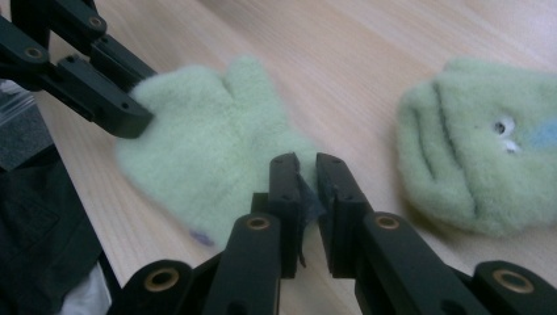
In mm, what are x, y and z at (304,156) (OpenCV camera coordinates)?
(10, 0, 104)

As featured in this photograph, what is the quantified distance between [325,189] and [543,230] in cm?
9.9

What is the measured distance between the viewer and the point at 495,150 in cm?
10.7

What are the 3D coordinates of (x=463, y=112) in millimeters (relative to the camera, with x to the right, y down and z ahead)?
(74, -18, 113)

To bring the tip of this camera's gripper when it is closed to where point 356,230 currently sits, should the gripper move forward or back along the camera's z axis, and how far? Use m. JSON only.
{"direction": "back", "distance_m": 0.041}

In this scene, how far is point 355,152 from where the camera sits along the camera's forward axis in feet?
0.460

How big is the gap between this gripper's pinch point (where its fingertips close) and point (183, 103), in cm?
5.5

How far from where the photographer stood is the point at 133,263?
0.437 ft

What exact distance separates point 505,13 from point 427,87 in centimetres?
9.6

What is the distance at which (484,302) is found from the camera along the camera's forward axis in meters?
0.052

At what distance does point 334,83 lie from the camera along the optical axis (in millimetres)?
160

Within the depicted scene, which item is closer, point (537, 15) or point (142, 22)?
point (537, 15)

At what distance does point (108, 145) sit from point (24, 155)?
123.8 centimetres

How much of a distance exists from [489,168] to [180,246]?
0.132 m

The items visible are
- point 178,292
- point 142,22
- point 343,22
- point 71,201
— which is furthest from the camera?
point 71,201

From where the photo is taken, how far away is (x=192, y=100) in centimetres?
11.6

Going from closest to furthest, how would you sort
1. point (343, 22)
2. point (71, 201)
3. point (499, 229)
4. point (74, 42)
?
1. point (499, 229)
2. point (74, 42)
3. point (343, 22)
4. point (71, 201)

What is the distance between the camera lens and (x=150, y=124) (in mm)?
120

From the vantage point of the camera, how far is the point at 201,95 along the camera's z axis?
0.117 m

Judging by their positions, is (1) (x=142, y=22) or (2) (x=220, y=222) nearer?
(2) (x=220, y=222)

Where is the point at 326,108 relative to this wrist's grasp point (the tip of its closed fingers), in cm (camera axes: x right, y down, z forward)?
(1.7, -3.3, 4.1)

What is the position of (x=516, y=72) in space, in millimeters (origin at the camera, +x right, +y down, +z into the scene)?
(103, -36, 122)

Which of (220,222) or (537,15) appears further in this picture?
(537,15)

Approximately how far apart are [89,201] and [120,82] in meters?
0.065

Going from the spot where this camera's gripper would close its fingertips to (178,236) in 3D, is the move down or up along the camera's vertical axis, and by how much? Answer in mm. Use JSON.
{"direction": "down", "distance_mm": 31}

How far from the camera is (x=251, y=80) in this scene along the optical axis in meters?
0.129
